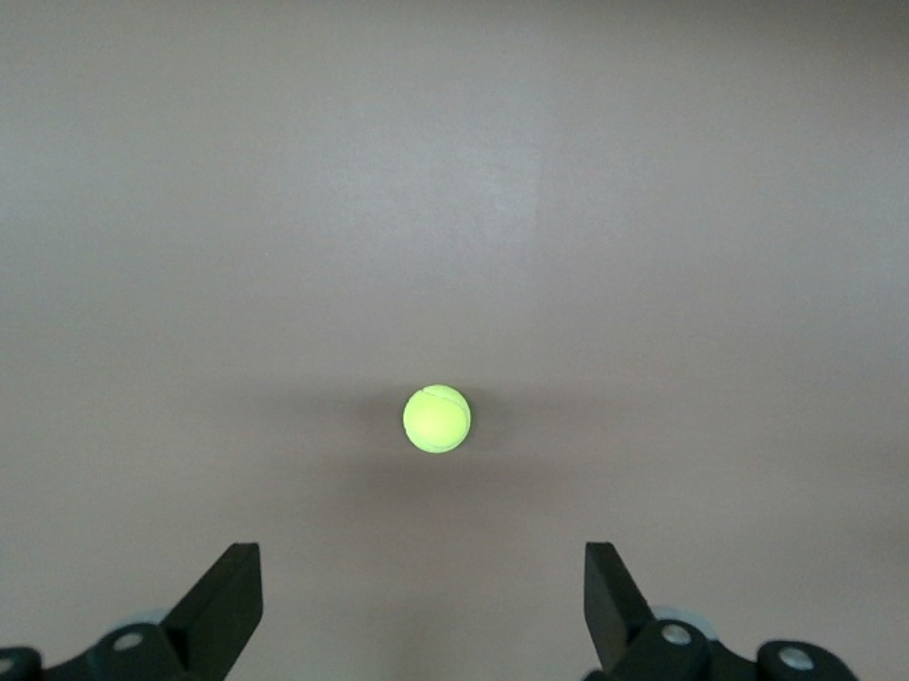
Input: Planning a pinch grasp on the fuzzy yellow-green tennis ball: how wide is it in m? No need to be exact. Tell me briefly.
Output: 0.06 m
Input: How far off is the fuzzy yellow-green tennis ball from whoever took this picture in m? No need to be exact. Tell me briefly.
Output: Approximately 0.49 m.
